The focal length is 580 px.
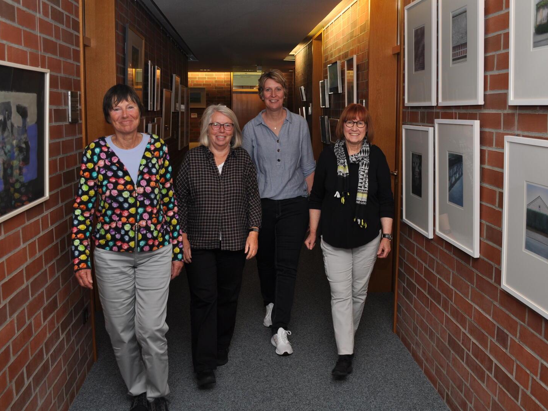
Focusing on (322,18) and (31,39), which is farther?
(322,18)

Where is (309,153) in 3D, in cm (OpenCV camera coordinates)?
(27, -38, 427)

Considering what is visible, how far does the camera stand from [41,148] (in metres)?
2.88

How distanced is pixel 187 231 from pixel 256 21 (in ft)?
14.4

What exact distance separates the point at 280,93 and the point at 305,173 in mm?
608

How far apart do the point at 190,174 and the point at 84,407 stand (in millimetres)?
1466

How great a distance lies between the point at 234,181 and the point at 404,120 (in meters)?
1.31

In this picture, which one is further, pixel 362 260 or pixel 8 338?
pixel 362 260

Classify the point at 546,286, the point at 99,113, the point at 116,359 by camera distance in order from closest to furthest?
the point at 546,286
the point at 116,359
the point at 99,113

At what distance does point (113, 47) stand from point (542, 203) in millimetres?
3183

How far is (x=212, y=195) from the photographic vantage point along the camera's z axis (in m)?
3.53

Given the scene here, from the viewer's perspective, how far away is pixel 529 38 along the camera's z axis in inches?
84.3

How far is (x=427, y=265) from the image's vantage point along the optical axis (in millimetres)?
3606

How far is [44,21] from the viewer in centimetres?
305

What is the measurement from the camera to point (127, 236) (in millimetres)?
3002

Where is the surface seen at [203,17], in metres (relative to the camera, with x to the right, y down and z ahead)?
(-0.83, -2.22, 6.91)

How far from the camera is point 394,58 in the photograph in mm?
4706

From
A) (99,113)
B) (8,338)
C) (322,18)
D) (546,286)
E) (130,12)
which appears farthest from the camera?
(322,18)

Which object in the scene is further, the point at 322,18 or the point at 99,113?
the point at 322,18

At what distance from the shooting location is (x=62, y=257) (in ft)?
11.0

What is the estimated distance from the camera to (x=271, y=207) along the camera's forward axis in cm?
411

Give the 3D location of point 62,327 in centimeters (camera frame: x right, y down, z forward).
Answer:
(-118, 68, 331)

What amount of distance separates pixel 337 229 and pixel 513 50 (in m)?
1.56
